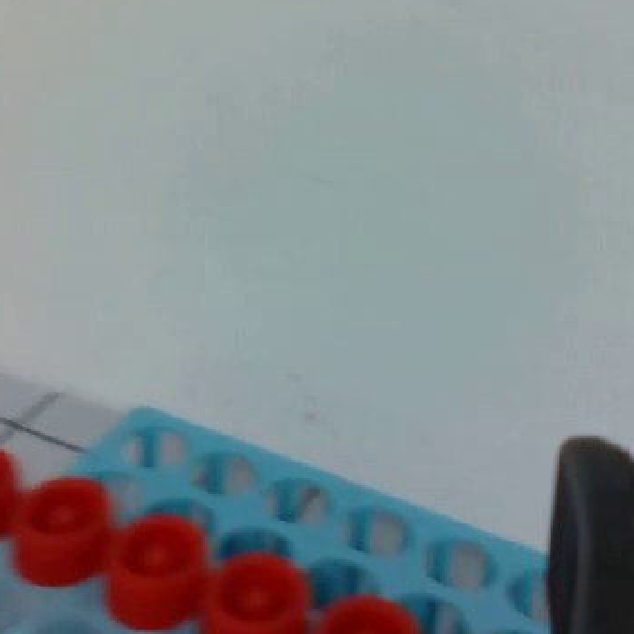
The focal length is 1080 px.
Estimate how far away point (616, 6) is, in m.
0.325
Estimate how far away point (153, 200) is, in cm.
41.9
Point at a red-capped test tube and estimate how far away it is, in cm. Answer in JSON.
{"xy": [257, 597], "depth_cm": 29.9}
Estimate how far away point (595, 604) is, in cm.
8.0
